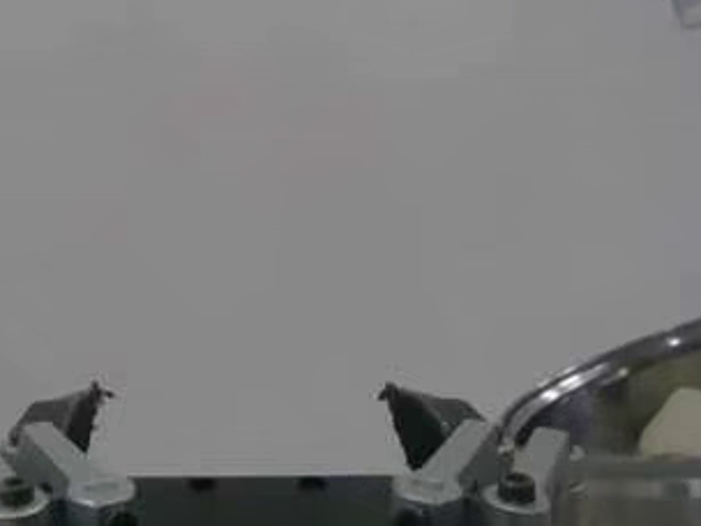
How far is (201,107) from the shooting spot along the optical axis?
70.0cm

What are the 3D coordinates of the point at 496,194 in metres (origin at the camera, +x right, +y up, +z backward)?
(0.134, 0.065, -0.757)

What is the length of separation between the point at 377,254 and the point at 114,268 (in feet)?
0.81

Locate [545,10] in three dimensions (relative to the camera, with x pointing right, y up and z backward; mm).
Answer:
(185, 246, -772)

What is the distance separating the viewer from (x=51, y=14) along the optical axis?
2.197 feet

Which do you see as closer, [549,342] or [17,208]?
[17,208]

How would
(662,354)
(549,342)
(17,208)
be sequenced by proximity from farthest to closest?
(549,342)
(17,208)
(662,354)

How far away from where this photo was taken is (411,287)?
0.74m

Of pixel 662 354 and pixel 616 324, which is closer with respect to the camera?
pixel 662 354

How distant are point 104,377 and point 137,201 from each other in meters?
0.17

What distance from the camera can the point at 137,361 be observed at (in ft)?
2.24

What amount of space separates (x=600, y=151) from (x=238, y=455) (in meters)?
0.45

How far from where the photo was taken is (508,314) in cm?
75.5

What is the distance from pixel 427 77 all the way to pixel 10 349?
0.47 m

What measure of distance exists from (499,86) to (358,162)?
6.14 inches

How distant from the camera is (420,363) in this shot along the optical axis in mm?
736

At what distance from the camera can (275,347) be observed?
710mm

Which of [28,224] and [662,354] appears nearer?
[662,354]

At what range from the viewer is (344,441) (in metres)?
0.72

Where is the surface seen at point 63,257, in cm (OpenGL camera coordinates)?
(-26.5, 0.5, -67.0)

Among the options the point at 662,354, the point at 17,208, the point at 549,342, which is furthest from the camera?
the point at 549,342

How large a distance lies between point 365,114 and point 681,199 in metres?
0.31

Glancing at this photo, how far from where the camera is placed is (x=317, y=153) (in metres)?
0.72
